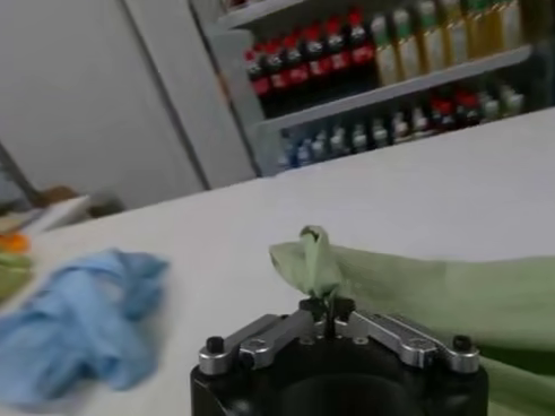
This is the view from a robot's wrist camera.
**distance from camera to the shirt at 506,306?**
10.0 inches

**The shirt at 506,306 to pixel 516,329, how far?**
0.7 inches

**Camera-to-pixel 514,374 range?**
8.7 inches

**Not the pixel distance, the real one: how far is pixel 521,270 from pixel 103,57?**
84.4 inches

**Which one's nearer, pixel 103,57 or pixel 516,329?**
Pixel 516,329

